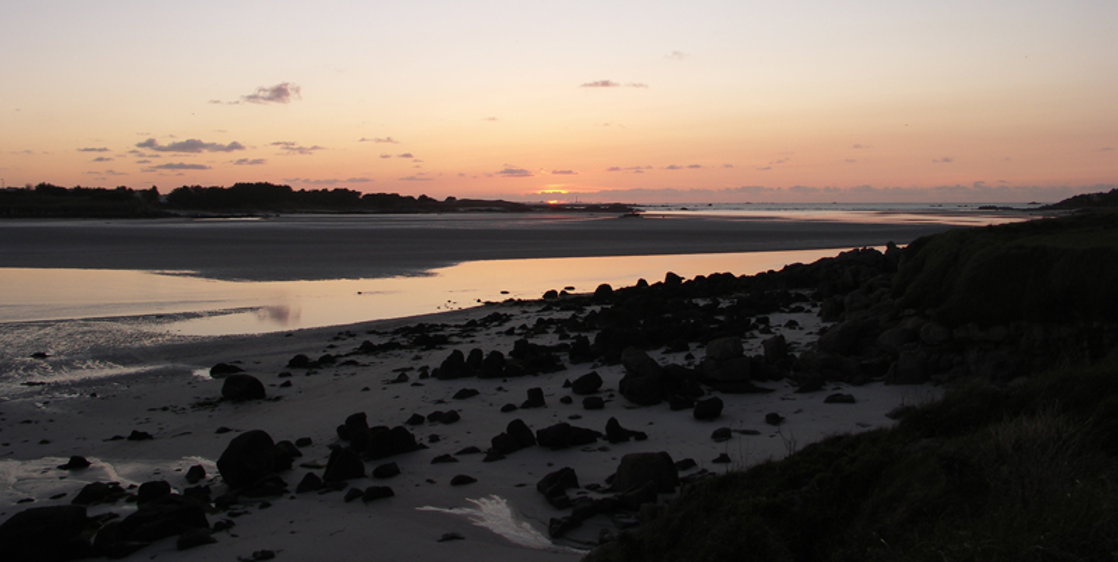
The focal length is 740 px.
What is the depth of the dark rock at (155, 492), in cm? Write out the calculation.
Endpoints: (135, 497), (171, 486)
True span ~ 33.3 cm
Span in pixels = sqrt((171 - 135)**2 + (497 - 486)**2) = 38 px
Depth = focal length * true span / span in pixels = 740 * 33.3 / 38 = 648.5 cm
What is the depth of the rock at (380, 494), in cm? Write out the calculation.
Endpoints: (361, 498), (394, 491)
True span ~ 29.5 cm
Span in pixels = sqrt((394 - 361)**2 + (498 - 491)**2) = 34 px
Depth = focal length * true span / span in pixels = 740 * 29.5 / 34 = 642.1 cm
